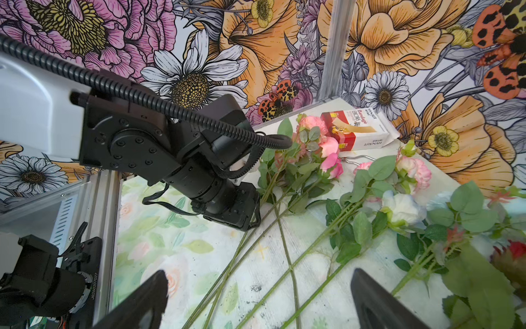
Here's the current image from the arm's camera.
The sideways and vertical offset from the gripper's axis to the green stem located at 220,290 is 66 mm to the left and 217 mm down.
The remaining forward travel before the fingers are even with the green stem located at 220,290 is 131 mm.
